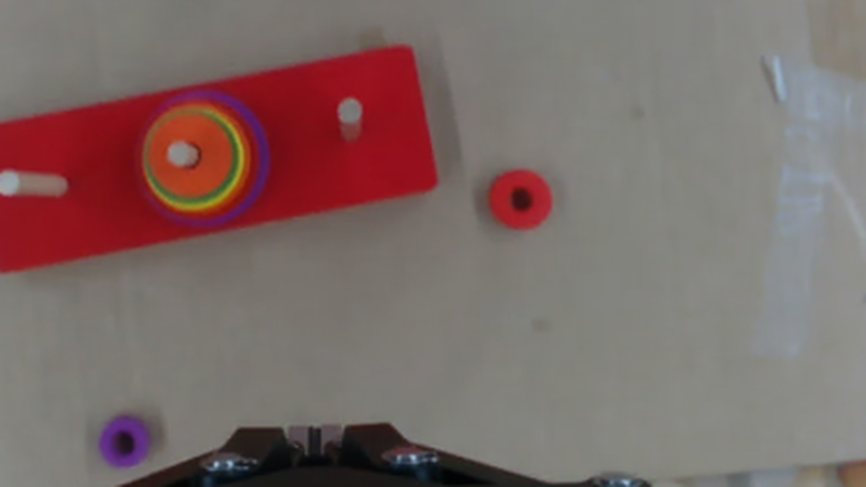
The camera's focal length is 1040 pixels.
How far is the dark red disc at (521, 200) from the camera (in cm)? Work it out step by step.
Physical size ≈ 2.4 cm
Edge pixels: (490, 200), (550, 200)
Size in pixels = 550 - 490 = 60 px
Distance = focal length · physical size / size in pixels = 1040 · 2.4 / 60 = 41.6 cm
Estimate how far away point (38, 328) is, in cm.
42.6
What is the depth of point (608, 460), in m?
0.424
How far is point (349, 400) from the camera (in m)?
0.425
